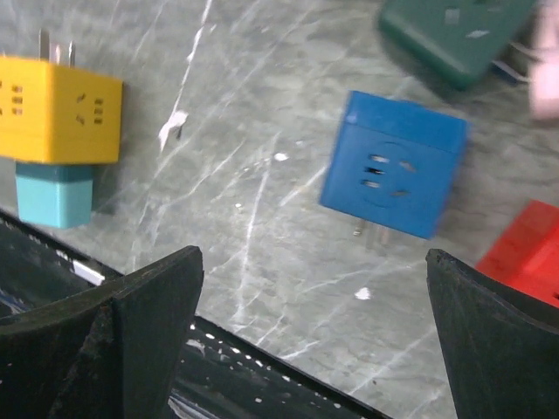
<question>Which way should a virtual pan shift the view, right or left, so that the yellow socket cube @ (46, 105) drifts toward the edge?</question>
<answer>Right</answer>
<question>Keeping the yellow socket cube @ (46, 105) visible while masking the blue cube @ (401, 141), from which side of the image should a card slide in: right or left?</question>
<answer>Right</answer>
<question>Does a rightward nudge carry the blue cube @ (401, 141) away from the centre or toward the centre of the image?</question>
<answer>Away from the centre</answer>
